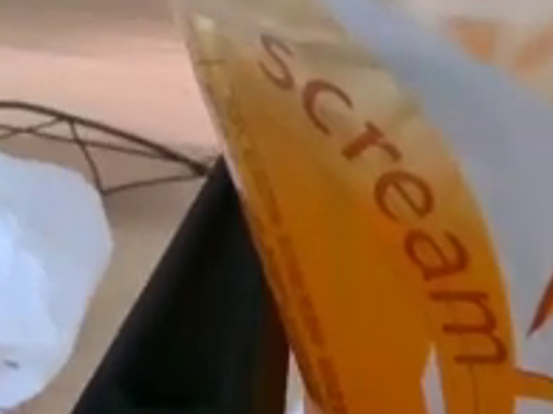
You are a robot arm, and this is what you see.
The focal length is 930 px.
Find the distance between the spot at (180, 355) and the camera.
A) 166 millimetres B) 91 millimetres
B)
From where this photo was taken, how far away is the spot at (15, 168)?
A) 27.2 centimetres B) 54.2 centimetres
B)
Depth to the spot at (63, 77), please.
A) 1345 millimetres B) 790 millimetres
B)
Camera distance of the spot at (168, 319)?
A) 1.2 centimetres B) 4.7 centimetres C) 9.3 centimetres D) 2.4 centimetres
C)
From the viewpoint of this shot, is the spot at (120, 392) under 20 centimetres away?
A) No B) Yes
B)
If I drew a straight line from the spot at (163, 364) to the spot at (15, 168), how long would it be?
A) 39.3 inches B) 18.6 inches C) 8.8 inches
B)
